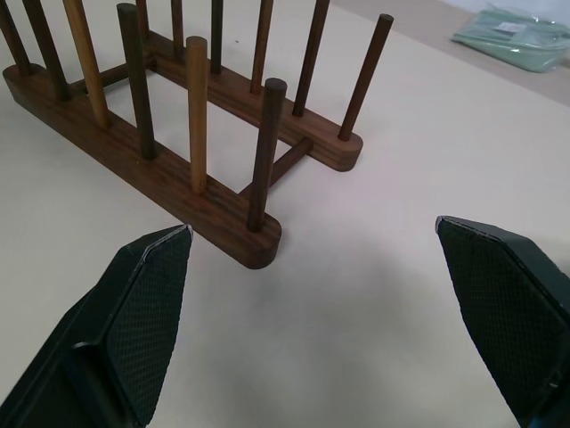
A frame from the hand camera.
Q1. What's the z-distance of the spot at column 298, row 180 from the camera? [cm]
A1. The camera is 23.7 centimetres from the spot at column 298, row 180.

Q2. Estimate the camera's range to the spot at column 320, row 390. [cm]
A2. 14.4 centimetres, roughly.

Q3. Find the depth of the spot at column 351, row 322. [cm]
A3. Looks like 16.6 centimetres.

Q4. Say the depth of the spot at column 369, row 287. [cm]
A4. Approximately 18.0 centimetres.

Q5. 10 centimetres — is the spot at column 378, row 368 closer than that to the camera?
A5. Nope.

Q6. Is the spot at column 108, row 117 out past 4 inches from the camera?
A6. Yep.

